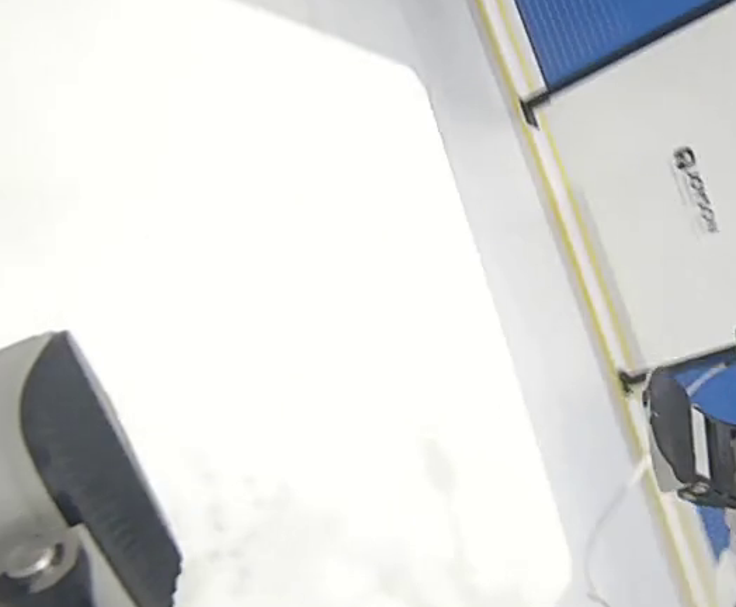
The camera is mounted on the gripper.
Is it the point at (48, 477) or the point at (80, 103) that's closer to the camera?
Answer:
the point at (48, 477)
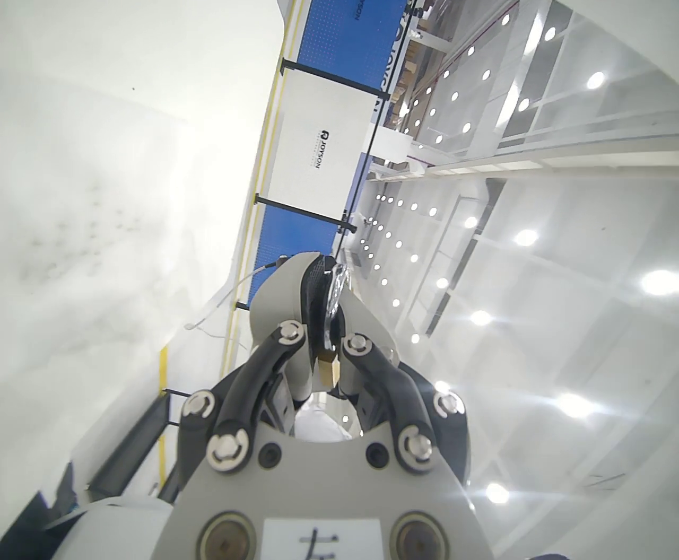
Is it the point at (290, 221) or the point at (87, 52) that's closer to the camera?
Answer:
the point at (87, 52)
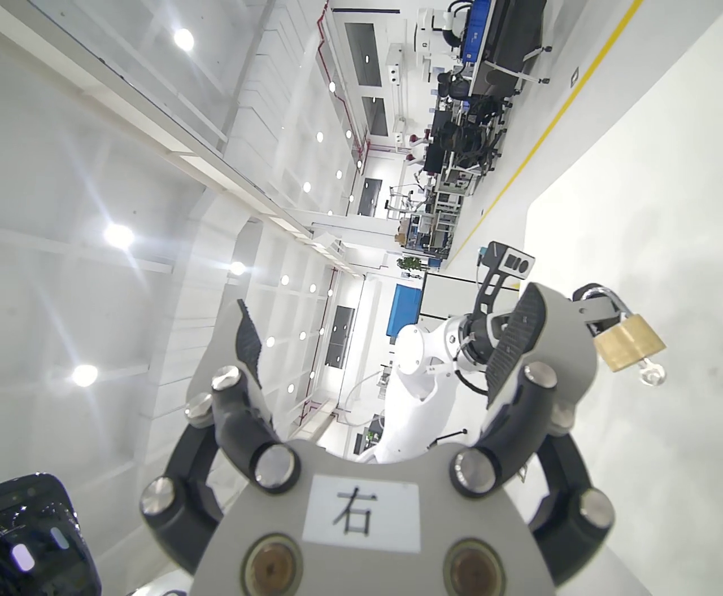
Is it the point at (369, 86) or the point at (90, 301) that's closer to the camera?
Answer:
the point at (90, 301)
